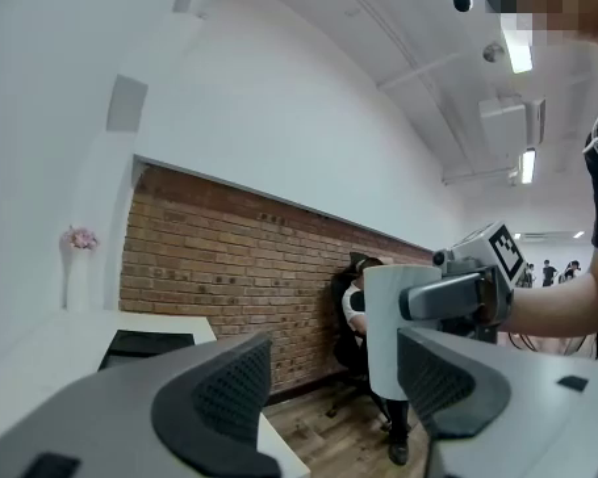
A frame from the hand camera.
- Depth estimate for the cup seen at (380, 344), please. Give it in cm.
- Around 14 cm
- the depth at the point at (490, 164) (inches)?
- Around 92 in
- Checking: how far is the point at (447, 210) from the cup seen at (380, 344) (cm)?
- Around 373 cm
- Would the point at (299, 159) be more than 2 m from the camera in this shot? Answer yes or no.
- No
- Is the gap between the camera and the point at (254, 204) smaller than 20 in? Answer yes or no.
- No
